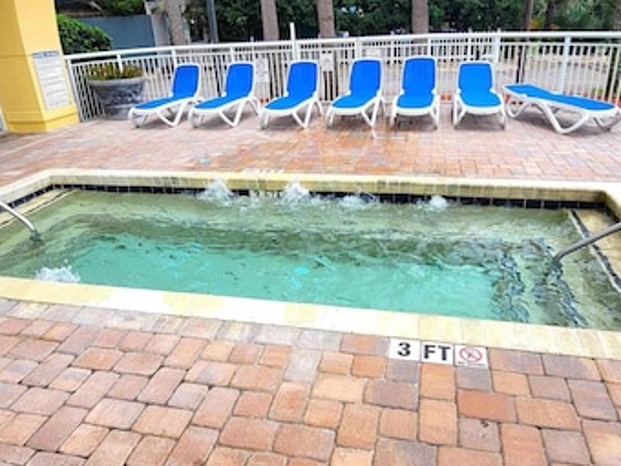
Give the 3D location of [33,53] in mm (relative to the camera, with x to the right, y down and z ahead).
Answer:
(-4532, -2944, 8189)

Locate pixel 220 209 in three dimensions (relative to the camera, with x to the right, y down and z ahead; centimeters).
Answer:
(-94, -26, 526)

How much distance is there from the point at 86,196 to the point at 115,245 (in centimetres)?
155

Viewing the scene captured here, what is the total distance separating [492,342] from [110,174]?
15.9ft

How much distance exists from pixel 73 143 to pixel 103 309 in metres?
5.46

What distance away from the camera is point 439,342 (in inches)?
102

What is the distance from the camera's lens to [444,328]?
2.68 metres

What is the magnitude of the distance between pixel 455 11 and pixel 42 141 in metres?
18.7

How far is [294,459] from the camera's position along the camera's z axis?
1.99 metres

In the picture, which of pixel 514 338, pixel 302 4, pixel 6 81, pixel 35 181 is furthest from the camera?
pixel 302 4

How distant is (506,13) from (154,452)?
23897mm

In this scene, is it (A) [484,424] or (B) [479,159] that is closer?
(A) [484,424]

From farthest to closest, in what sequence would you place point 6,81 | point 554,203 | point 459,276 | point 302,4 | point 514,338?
point 302,4 → point 6,81 → point 554,203 → point 459,276 → point 514,338

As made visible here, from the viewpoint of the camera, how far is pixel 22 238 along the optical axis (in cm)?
496

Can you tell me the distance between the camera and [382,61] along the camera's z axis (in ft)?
27.5

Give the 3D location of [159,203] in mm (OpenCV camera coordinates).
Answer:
(-1667, -333, 5590)

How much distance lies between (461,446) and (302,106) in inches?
255

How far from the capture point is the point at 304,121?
7.84 m

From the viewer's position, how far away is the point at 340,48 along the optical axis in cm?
872

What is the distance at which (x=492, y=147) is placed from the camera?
6.11m

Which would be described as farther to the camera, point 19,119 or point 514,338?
point 19,119

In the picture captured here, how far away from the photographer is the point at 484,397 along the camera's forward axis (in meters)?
2.24

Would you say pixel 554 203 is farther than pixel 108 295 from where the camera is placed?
Yes
